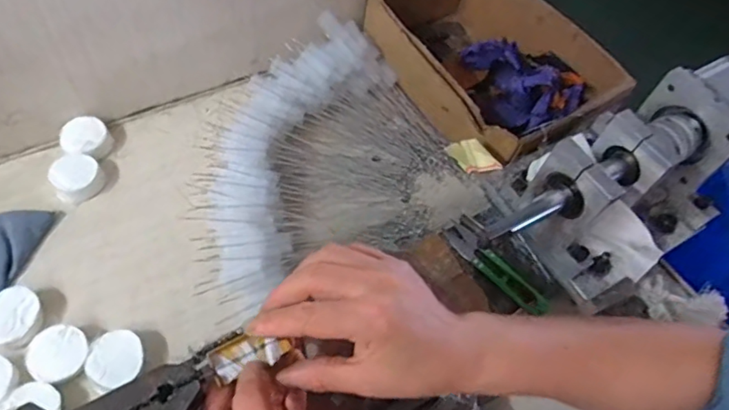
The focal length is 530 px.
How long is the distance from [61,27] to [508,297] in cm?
49.3

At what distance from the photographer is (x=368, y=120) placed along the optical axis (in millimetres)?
617

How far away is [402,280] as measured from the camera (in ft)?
1.080

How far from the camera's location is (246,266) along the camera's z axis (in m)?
0.477

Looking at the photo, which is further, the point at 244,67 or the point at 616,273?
the point at 244,67

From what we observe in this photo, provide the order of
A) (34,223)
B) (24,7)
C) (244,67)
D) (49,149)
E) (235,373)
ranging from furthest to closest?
(244,67)
(49,149)
(34,223)
(24,7)
(235,373)

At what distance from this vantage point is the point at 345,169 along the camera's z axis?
1.912 ft

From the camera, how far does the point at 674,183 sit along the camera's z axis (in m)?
0.522

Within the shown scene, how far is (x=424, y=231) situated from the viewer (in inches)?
22.49

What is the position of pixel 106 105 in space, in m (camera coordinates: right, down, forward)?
(-0.291, -0.112, 0.578)

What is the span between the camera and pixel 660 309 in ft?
1.753

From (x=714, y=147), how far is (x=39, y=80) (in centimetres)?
64.2

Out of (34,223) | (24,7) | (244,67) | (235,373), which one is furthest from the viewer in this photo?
(244,67)

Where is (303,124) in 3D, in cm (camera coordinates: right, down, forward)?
(-6.9, -9.1, 58.8)

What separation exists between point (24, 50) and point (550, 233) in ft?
1.700

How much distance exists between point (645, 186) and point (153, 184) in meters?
0.479

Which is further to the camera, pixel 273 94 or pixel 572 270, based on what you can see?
pixel 273 94

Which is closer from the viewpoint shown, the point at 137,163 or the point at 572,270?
the point at 572,270

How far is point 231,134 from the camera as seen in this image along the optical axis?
0.537 meters

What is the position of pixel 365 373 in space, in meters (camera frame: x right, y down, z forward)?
(0.000, 0.097, 0.307)

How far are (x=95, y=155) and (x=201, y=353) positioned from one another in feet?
0.897

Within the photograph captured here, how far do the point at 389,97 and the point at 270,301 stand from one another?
0.380m

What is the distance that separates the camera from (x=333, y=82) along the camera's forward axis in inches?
23.96
